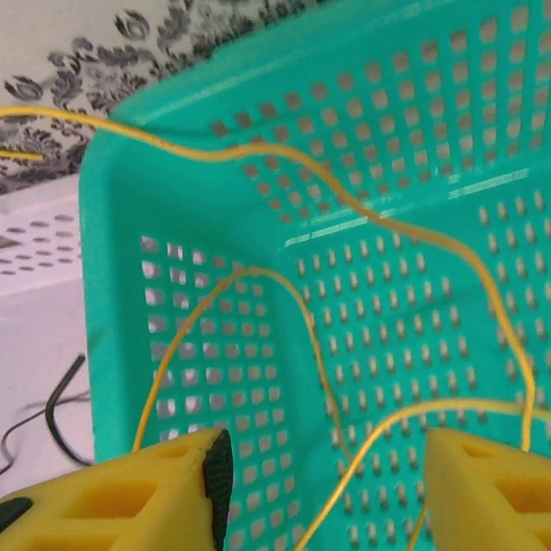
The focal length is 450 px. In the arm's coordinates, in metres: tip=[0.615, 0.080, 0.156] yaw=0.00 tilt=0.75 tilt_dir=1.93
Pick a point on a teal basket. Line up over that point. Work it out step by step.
Teal basket: pixel (519, 129)
Where the gripper would land: (408, 417)
Error right in the image ≈ 0.059 m
Error up in the image ≈ 0.126 m
Image right, in the arm's axes = (cos(yaw), sin(yaw)) = (cos(0.00), sin(0.00)) = (1.000, 0.000)
Image up, in the arm's axes = (-sin(yaw), cos(yaw)) = (0.000, 1.000)
Move = error right * image right + error up * image up = 0.059 * (1.000, 0.000) + 0.126 * (0.000, 1.000) = (0.059, 0.126) m
New position = tip + move = (0.615, 0.080) + (0.059, 0.126) = (0.674, 0.206) m
Distance to move = sqrt(0.059^2 + 0.126^2) = 0.139 m
Already lined up (within 0.02 m)? 0.139 >= 0.02, so no
